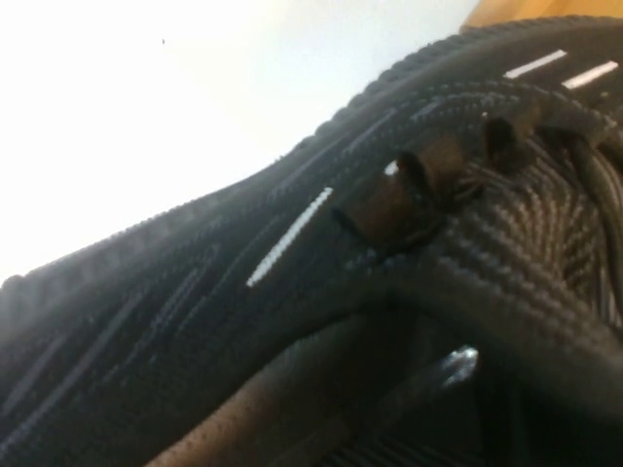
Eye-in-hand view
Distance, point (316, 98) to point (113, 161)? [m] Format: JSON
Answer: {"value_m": 0.146}
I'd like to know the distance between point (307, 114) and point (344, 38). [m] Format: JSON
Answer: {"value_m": 0.051}
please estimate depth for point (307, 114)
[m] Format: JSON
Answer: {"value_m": 0.365}
